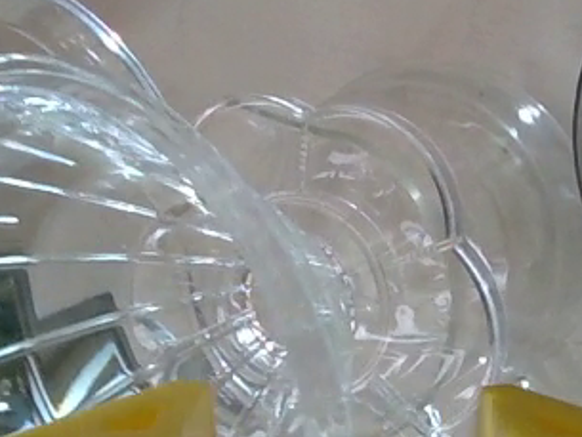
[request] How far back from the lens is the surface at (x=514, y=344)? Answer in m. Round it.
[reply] In camera coordinates, the surface at (x=514, y=344) has a depth of 0.25 metres.
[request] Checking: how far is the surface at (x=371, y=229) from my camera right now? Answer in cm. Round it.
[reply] Measured from the camera, the surface at (x=371, y=229) is 27 centimetres away.
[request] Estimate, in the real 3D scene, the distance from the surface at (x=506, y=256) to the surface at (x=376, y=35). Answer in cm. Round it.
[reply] The actual distance between the surface at (x=506, y=256) and the surface at (x=376, y=35) is close to 9 centimetres.
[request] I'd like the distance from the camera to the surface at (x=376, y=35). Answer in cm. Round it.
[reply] The estimated depth of the surface at (x=376, y=35) from the camera is 26 centimetres.
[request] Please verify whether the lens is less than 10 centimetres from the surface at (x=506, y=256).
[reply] no
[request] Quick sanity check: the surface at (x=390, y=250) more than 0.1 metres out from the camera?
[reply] yes
